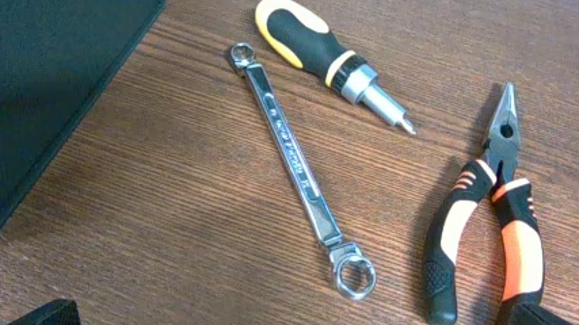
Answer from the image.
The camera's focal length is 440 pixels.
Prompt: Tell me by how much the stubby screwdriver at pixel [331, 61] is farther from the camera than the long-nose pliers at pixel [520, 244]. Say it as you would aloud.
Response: four centimetres

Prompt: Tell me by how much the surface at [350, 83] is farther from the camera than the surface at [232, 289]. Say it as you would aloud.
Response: five centimetres

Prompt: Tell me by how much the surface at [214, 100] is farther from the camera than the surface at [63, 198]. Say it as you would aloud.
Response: four centimetres

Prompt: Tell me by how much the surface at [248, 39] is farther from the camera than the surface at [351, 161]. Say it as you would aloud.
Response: four centimetres

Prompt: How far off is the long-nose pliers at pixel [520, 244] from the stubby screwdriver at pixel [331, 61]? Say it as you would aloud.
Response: fourteen centimetres

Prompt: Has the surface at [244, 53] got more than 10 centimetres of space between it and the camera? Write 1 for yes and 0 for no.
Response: 1

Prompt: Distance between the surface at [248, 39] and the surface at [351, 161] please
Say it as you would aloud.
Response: eleven centimetres

